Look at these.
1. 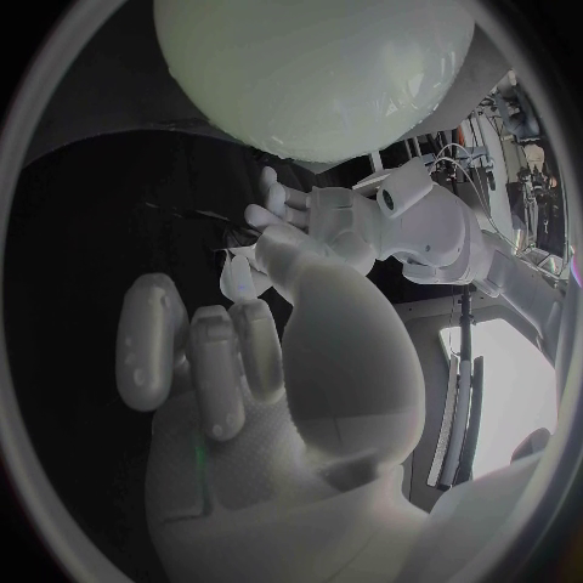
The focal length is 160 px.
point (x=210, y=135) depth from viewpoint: 0.215 meters.
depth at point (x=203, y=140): 0.214 meters.
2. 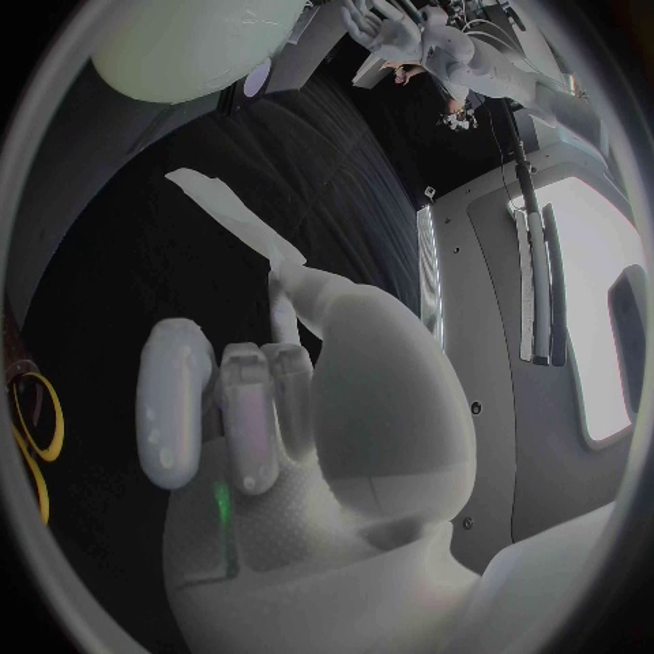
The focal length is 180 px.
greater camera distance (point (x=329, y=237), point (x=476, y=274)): Point (x=476, y=274).
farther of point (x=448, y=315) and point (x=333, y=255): Point (x=448, y=315).
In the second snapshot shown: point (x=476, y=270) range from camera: 1.341 meters.
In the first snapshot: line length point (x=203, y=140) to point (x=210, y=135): 0.014 meters.
